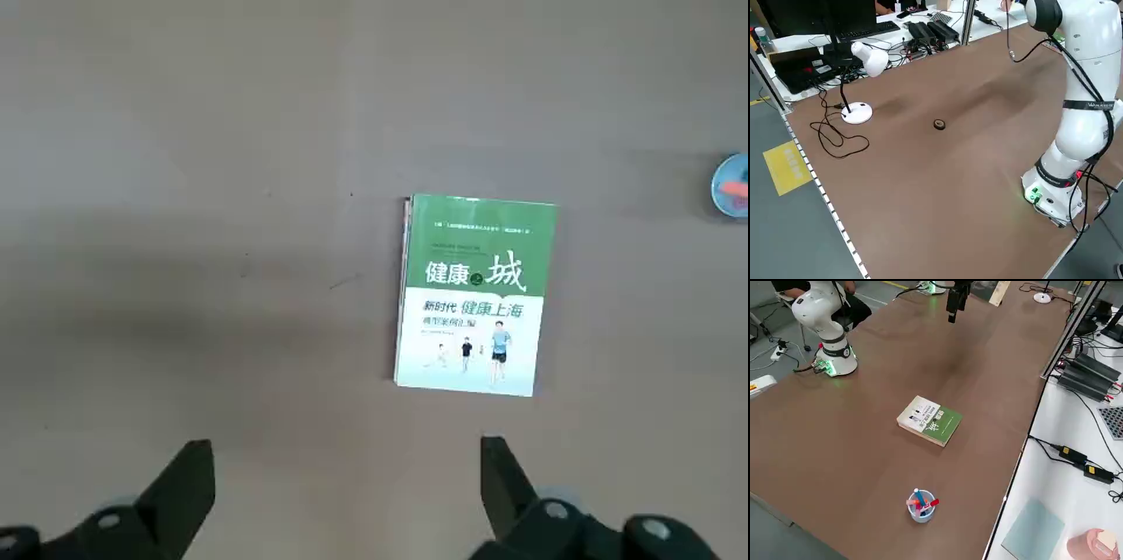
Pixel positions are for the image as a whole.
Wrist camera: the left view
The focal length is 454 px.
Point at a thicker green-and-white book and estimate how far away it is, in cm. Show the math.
Position in the image: (476, 294)
Edge pixels: (465, 391), (481, 198)
Apparent span = √((481 − 465)² + (391 − 198)²) = 194 px
True span ≈ 23.9 cm
Distance = focal length × true span / apparent span = 454 × 23.9 / 194 = 55.9 cm
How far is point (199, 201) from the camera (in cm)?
57.3
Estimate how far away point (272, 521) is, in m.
0.632
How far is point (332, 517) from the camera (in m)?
0.633
